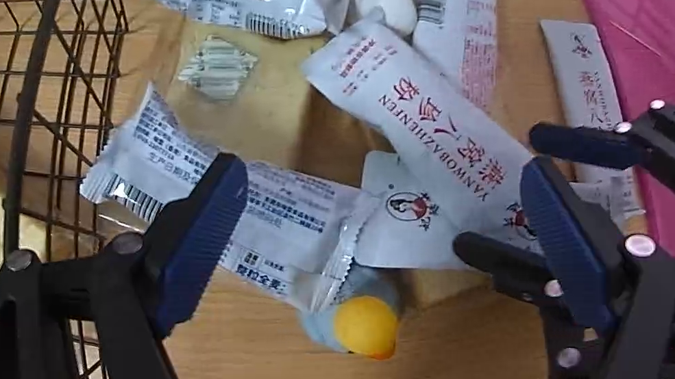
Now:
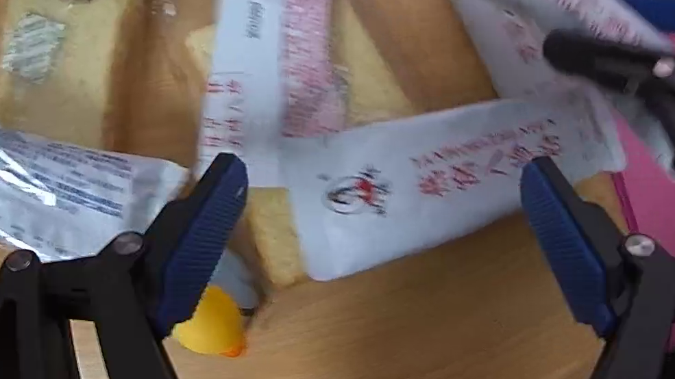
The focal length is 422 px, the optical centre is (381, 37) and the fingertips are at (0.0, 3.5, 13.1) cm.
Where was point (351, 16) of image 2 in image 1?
[501, 106]
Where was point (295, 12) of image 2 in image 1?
[468, 97]
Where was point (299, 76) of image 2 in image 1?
[470, 149]
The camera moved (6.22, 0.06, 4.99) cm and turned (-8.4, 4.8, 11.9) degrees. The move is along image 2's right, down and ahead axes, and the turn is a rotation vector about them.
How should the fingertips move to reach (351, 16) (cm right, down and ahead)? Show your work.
Same point in image 1: (501, 106)
Lens distortion: small
With the camera's turn undone = (501, 106) rotated by (8.4, -4.8, -11.9) degrees = (468, 21)
Shift in x = 468 - 351 = 117 px
Pixels from centre = 468 - 381 = 87 px
Depth = (focal length · move right - pixels from centre · move ahead) / shift = (422 · 6.22 - 87 · 4.99) / 117 = (2624.84 - 434.13) / 117 = 2190.71 / 117 = 18.7 cm
Right of the camera = (x - centre x) · depth / focal length = (351 - 381) · 18.7 / 422 = -1.3 cm
Down from the camera = (y - centre y) · depth / focal length = (16 - 37) · 18.7 / 422 = -0.9 cm
From the fingertips = (right, down, depth) - fingertips = (-1.3, -0.9, 18.7) - (0.0, 3.5, 13.1) = (-1.3, -4.4, 5.6) cm
Between the fingers? no
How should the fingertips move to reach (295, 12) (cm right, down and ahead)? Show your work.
Same point in image 1: (468, 97)
Lens distortion: small
With the camera's turn undone = (468, 97) rotated by (8.4, -4.8, -11.9) degrees = (435, 20)
Shift in x = 435 - 295 = 140 px
Pixels from centre = 435 - 381 = 54 px
Depth = (focal length · move right - pixels from centre · move ahead) / shift = (422 · 6.22 - 54 · 4.99) / 140 = (2624.84 - 269.46) / 140 = 2355.38 / 140 = 16.8 cm
Right of the camera = (x - centre x) · depth / focal length = (295 - 381) · 16.8 / 422 = -3.4 cm
Down from the camera = (y - centre y) · depth / focal length = (12 - 37) · 16.8 / 422 = -1.0 cm
From the fingertips = (right, down, depth) - fingertips = (-3.4, -1.0, 16.8) - (0.0, 3.5, 13.1) = (-3.4, -4.5, 3.7) cm
Between the fingers? no
